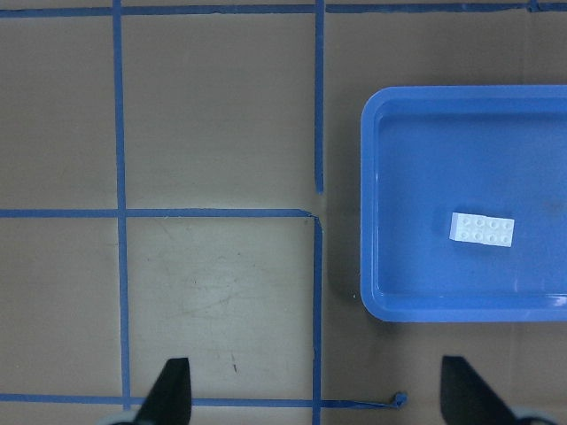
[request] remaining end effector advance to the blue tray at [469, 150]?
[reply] 34.1 cm.
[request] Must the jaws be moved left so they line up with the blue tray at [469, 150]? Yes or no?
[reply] No.
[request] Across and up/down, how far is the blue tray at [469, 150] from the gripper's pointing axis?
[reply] Right by 20.3 cm and up by 9.6 cm.
